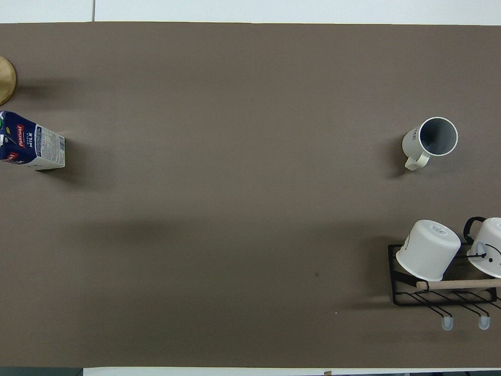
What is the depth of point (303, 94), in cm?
88.2
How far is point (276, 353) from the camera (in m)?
0.816
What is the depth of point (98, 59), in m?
0.887
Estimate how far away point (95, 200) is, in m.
0.846
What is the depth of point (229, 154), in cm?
86.7
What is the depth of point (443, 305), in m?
0.814
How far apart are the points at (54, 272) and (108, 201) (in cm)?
19.4
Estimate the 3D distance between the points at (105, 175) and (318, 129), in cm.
50.8
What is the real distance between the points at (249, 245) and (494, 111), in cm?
65.6
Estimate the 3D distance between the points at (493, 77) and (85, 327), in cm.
109.6
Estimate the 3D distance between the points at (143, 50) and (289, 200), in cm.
49.6
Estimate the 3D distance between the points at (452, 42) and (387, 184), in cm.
37.8
